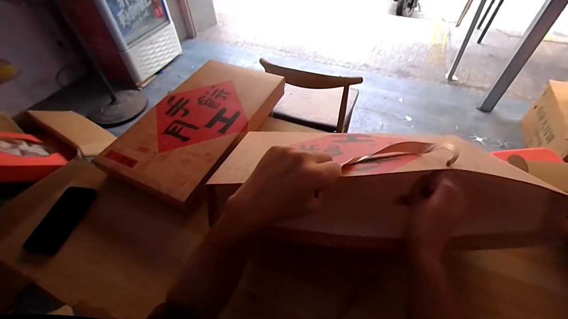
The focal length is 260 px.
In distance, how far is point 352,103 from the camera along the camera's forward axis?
4.474 ft

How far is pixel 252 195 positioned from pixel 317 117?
1023 millimetres

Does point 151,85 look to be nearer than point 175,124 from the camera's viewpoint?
No

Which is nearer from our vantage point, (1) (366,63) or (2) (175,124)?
(2) (175,124)

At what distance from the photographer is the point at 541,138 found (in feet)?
5.037

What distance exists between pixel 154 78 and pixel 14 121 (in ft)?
4.058

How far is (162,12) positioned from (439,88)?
243.8 centimetres

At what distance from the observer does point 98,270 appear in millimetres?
514

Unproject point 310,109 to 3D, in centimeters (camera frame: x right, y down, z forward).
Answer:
(14.0, -26.2, 135.7)

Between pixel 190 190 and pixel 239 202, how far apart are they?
27.6 cm

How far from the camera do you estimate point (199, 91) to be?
2.517ft

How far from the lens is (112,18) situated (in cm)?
191.3

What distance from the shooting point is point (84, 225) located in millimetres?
592

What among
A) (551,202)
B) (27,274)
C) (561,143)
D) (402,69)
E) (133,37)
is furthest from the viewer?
(402,69)

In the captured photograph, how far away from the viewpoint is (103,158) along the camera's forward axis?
2.003 feet

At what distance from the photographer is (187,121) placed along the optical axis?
69.1 centimetres

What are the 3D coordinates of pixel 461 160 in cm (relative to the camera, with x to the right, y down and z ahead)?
(24.9, 0.1, 36.6)

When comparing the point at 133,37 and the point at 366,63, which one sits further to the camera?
the point at 366,63

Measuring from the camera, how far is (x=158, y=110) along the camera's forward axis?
71.2cm

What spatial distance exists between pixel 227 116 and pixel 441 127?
1.691 metres

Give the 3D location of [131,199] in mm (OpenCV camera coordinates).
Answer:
(-363, 95, 620)

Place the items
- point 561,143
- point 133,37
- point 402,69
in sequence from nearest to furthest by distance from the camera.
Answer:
point 561,143 < point 133,37 < point 402,69

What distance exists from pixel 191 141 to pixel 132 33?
6.497 ft
